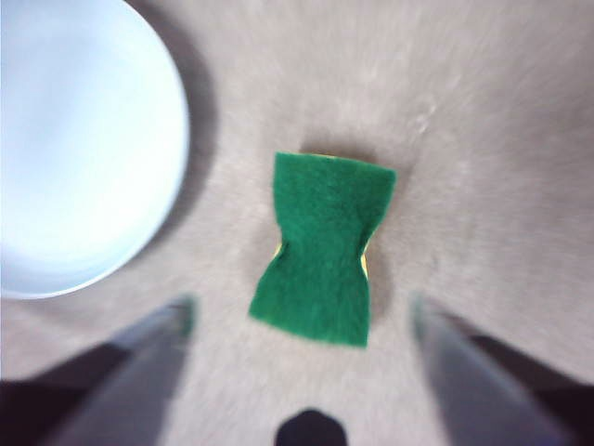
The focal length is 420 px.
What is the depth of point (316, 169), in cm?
22.5
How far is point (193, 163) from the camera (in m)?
0.275
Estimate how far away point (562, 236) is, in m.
0.241
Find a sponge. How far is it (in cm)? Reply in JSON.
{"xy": [321, 247], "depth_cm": 22.6}
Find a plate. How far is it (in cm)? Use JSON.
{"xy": [79, 140], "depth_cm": 28.2}
